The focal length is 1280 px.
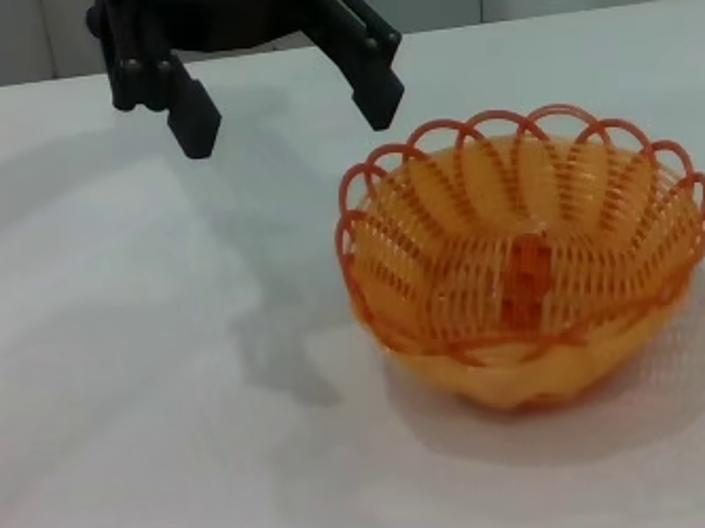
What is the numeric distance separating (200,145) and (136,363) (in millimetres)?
104

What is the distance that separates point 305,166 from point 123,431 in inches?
9.03

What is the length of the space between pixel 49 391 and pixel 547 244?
201 mm

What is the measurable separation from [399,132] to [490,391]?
0.285 meters

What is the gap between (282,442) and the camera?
0.450 metres

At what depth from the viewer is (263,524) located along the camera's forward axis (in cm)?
41.2

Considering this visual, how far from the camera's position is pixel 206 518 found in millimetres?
417

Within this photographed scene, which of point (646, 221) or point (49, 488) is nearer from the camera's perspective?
point (49, 488)

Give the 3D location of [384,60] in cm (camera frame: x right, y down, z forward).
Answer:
(1.2, -7.6, 47.6)

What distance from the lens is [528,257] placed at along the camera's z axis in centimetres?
51.6

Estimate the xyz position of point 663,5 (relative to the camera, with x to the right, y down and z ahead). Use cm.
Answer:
(21.4, -17.8, 86.0)

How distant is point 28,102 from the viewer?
763 mm

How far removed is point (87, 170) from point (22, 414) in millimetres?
219

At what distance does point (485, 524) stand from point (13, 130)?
16.71 inches

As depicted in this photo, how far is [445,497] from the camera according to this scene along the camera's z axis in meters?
0.416

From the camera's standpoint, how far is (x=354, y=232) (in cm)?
49.3

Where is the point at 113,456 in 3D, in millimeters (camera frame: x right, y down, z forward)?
(-80, 65, 450)

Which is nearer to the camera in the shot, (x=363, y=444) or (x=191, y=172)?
(x=363, y=444)

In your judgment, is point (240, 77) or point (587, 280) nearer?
point (587, 280)

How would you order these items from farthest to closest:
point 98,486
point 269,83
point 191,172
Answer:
1. point 269,83
2. point 191,172
3. point 98,486

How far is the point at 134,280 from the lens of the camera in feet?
1.843

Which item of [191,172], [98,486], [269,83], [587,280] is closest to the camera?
[98,486]

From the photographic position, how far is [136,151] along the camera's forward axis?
69.0 cm
